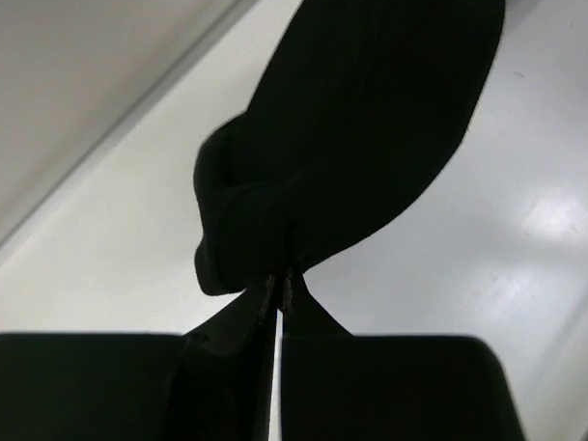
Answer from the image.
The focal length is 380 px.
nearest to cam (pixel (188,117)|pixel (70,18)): pixel (70,18)
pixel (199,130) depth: 0.518 m
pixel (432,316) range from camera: 0.480 m
